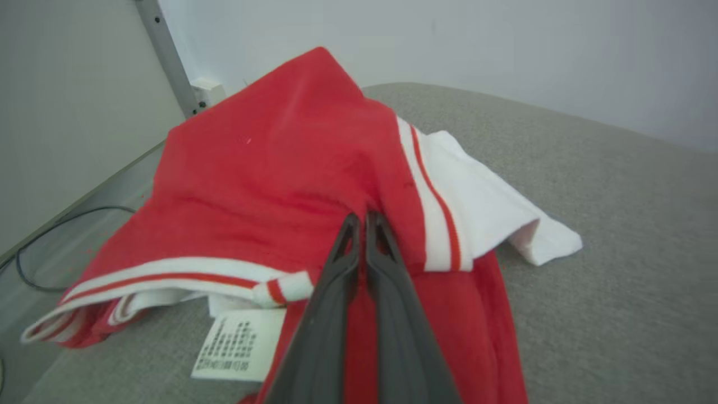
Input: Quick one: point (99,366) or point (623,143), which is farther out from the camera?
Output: Point (623,143) is the farther one.
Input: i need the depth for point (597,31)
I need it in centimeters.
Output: Approximately 33.3 cm.
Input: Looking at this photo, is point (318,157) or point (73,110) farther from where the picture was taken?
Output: point (73,110)
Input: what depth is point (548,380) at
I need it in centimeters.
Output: Point (548,380) sits about 9.4 cm away.
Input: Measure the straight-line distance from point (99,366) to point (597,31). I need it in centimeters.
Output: The distance is about 55.2 cm.
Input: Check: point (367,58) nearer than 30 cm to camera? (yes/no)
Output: no
